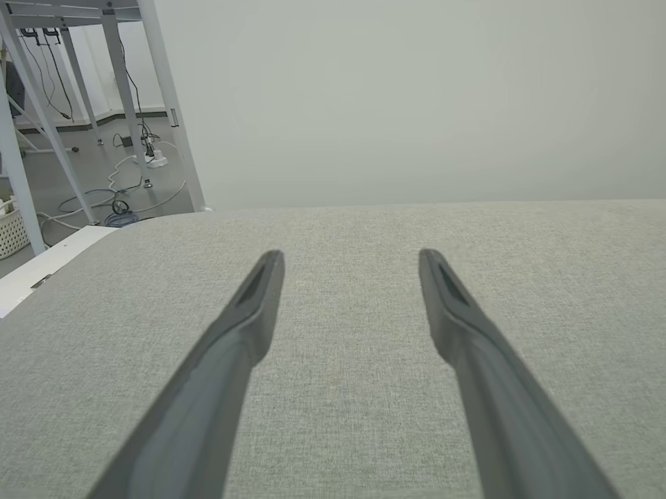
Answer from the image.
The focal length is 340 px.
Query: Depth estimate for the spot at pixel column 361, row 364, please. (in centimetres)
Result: Around 24.5 cm.
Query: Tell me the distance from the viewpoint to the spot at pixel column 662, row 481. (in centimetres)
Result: Around 17.3 cm.
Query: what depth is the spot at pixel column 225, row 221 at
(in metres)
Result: Around 0.457 m.
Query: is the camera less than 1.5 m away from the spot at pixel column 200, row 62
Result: Yep.
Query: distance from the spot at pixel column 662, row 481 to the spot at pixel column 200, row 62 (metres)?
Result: Around 0.763 m.
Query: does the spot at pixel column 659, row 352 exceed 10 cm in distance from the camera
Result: Yep.
